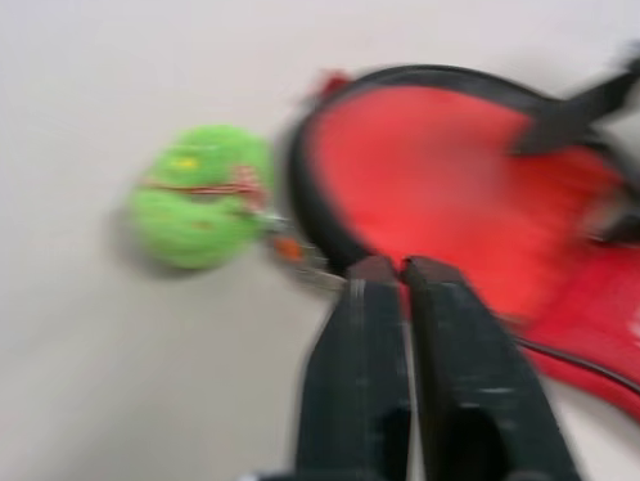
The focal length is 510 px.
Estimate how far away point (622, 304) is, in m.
0.201
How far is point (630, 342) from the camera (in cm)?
19.1
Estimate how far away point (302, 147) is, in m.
0.246
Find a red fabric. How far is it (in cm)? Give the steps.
Position in the image: (417, 172)
Edges: (318, 119), (585, 250)
Size in the image = √((585 − 318)² + (250 − 119)²) = 297 px
Actual size ≈ 14.3 cm
Distance = focal length × actual size ÷ size in the image = 510 × 14.3 ÷ 297 = 24.6 cm
